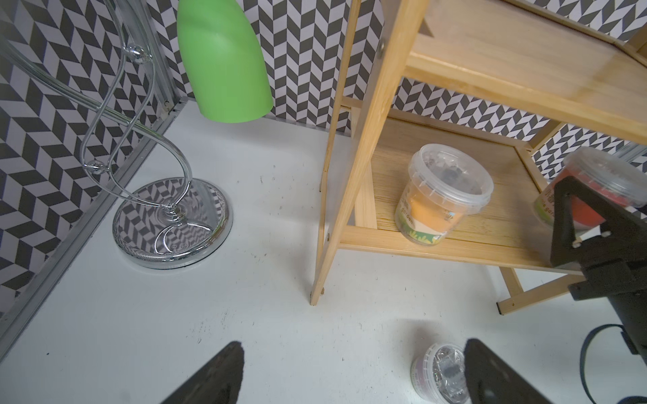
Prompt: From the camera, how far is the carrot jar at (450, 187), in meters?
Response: Close to 0.167 m.

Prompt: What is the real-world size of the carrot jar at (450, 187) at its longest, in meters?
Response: I'd guess 0.088 m.

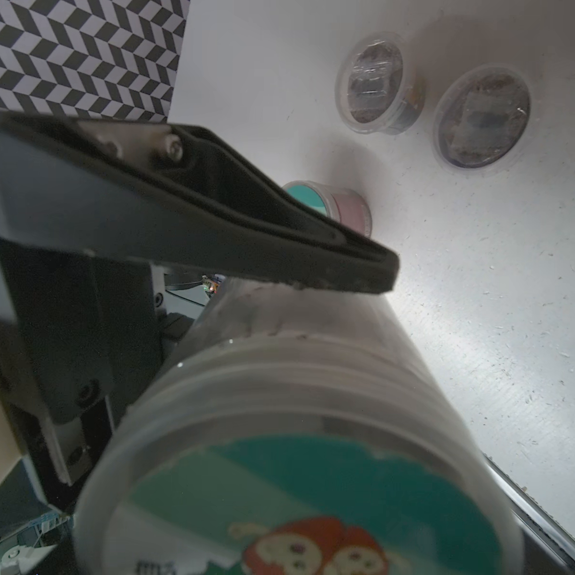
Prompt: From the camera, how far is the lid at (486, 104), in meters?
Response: Close to 0.226 m.

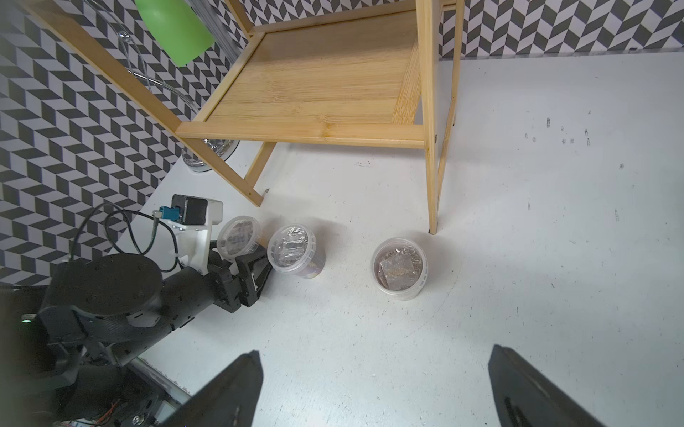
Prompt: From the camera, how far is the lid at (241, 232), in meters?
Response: Close to 0.360 m.

